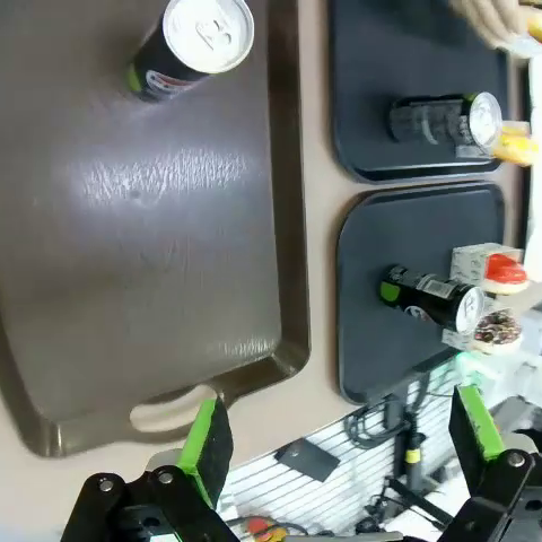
Determine whether the can located at <451, 304> is narrower than 7 centimetres. Return a boolean.

true

The can located at <451, 304> length, in centimeters? Roughly is fine.

12 centimetres

Work out how far the brown tray located at <134, 259> is from the can located at <451, 304>. Measure in centimeters. Roughly is fine.

30 centimetres

Which lies at a shorter distance from the camera: the brown tray or the can located at <451, 304>?

the brown tray

